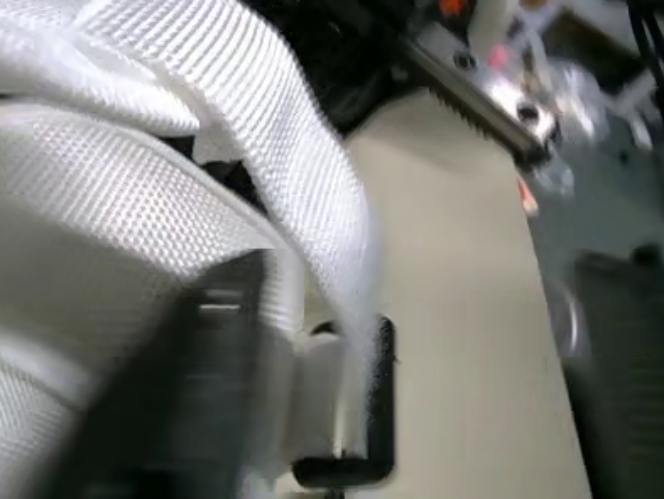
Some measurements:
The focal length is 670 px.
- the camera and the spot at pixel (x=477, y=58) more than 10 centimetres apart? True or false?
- true
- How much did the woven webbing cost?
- I can't tell the price of the webbing from a photo.
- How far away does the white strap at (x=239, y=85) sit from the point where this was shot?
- ~10.1 centimetres
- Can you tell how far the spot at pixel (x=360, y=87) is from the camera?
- ~16.9 centimetres
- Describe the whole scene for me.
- Folds of white woven webbing fill the left side and curve down toward a black rectangular frame on a pale surface. Dark, blurry gripper parts show at the lower left and right edges. In the background there is a metal bar and some clutter, including clear plastic, beyond the edge of the surface.
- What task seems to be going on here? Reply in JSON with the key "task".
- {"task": "handling woven white webbing at a black rectangular frame, possibly threading it through"}
